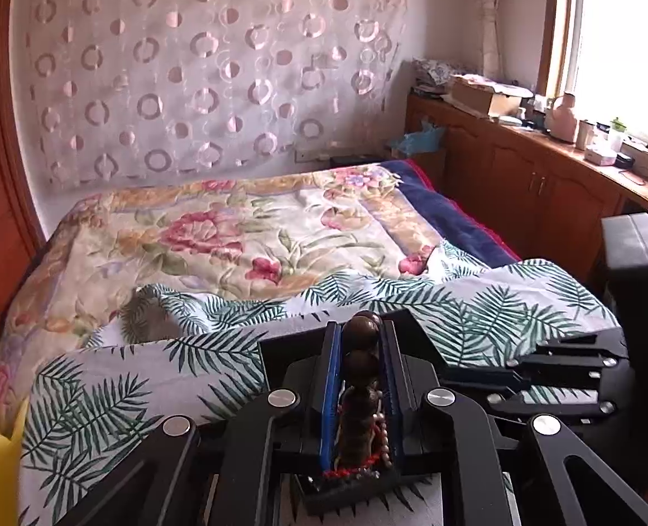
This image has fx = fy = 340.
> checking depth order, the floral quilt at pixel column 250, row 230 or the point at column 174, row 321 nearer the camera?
The point at column 174, row 321 is closer to the camera.
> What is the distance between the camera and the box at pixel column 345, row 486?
About 16.4 centimetres.
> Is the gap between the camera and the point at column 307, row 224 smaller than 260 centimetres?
yes
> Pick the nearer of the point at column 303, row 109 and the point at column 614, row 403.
The point at column 614, row 403, I think.
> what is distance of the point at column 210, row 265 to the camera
Somewhere near 88.4 centimetres.
